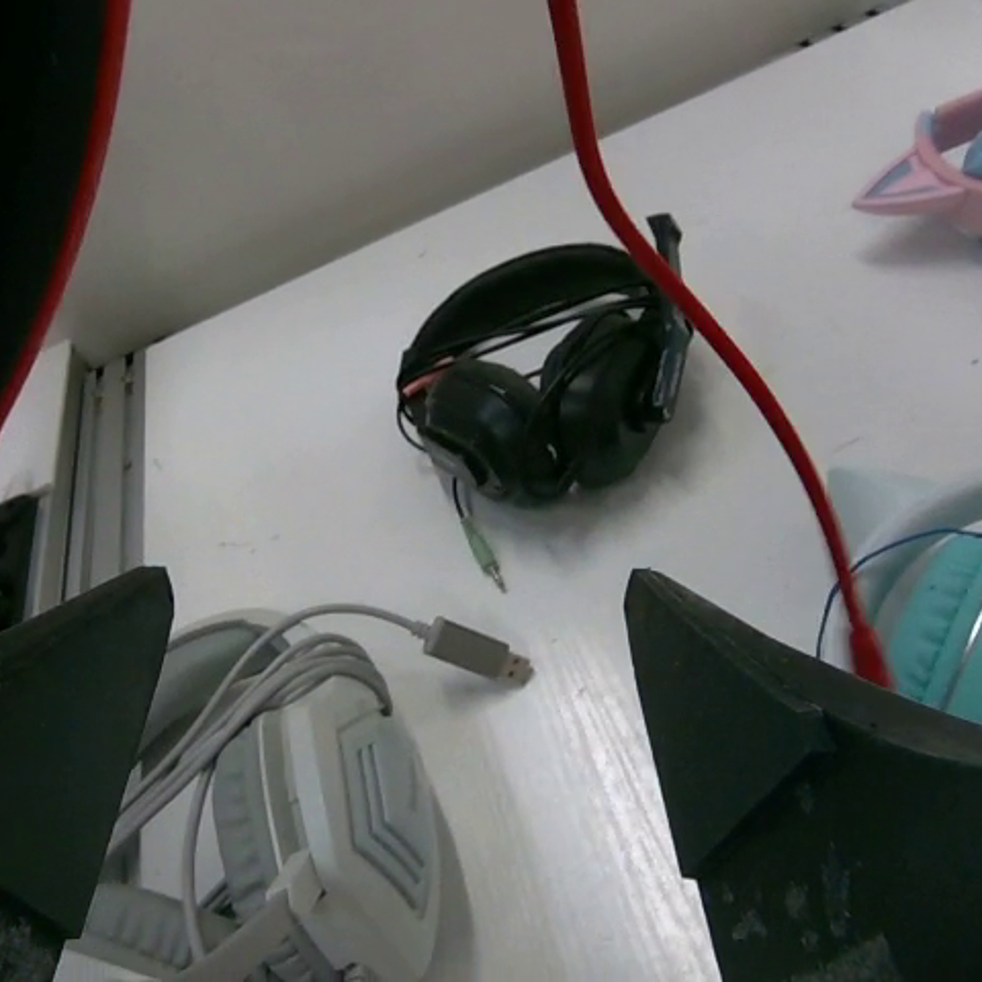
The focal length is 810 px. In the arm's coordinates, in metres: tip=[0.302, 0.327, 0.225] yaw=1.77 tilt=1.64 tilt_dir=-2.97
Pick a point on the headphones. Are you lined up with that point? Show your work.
Headphones: pixel (518, 440)
Going straight down, the gripper lands at: (585, 914)
Gap right in the picture ≈ 0.005 m, after correcting for the viewing angle (in raw pixels, the point is left of the landing spot)
Gap up in the picture ≈ 0.184 m
Picture right, in the arm's axes = (cos(yaw), sin(yaw)) = (cos(1.77), sin(1.77)) = (-0.198, 0.980)
Picture up, in the arm's axes = (-sin(yaw), cos(yaw)) = (-0.980, -0.198)
Move = gap right · picture right + gap up · picture up = 0.005 · (-0.198, 0.980) + 0.184 · (-0.980, -0.198) = (-0.181, -0.032) m
Target = tip + move = (0.302, 0.327) + (-0.181, -0.032) = (0.121, 0.295) m
Distance to move = √((-0.181)² + (-0.032)²) = 0.184 m
Lined up (within 0.02 m)? 0.184 ≥ 0.02, so no
